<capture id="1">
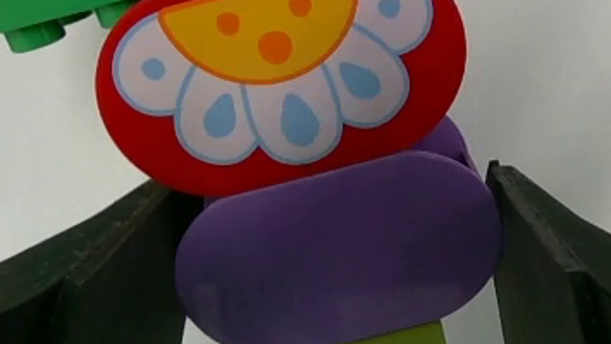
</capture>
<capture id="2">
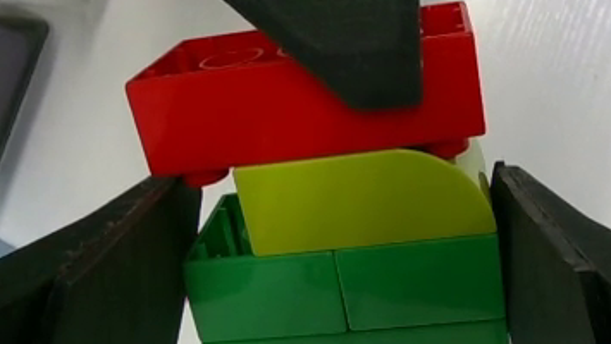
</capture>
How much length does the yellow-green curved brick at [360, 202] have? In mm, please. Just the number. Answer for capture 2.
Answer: 44
